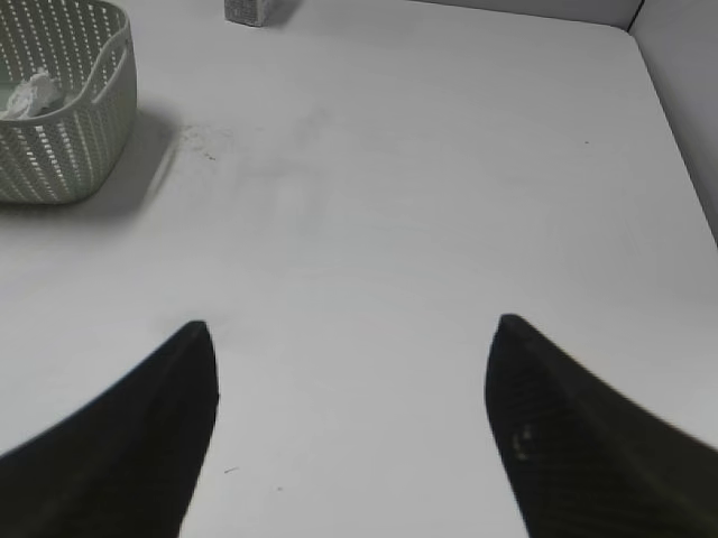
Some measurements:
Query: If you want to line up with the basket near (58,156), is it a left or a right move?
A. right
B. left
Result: B. left
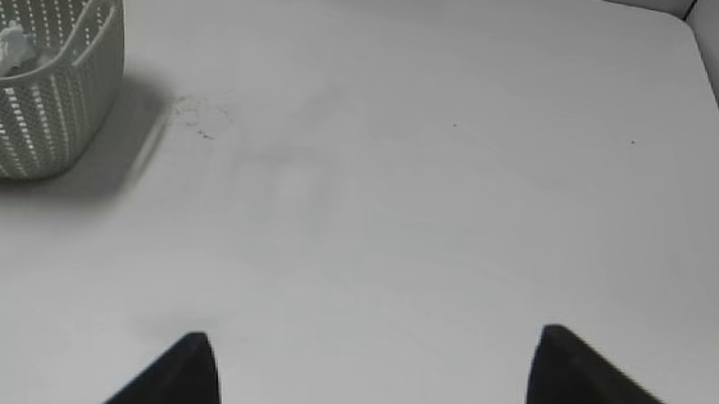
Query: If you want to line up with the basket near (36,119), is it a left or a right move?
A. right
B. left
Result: B. left
